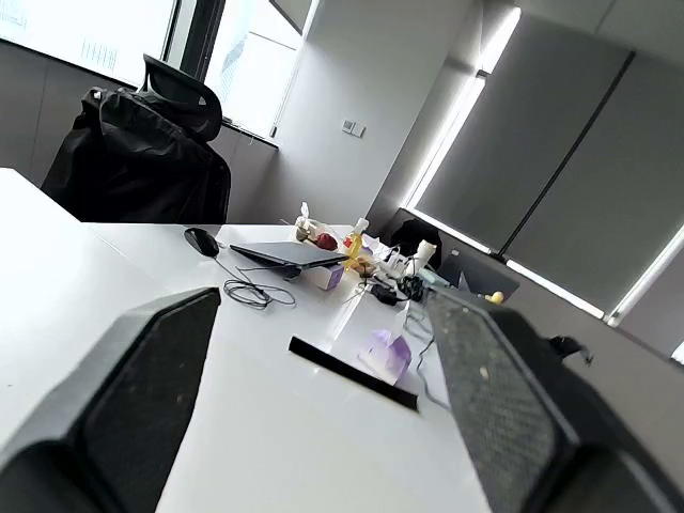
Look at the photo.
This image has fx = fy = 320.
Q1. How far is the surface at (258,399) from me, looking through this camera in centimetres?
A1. 45.3 centimetres

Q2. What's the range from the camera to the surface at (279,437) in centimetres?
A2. 41.5 centimetres

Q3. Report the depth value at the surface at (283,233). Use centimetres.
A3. 122.0 centimetres

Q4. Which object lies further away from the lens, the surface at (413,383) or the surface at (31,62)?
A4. the surface at (31,62)

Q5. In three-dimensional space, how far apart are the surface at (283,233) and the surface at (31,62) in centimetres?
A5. 98.8 centimetres

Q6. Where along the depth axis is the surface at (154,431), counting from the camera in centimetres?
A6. 7.0 centimetres

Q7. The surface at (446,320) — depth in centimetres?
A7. 8.6 centimetres

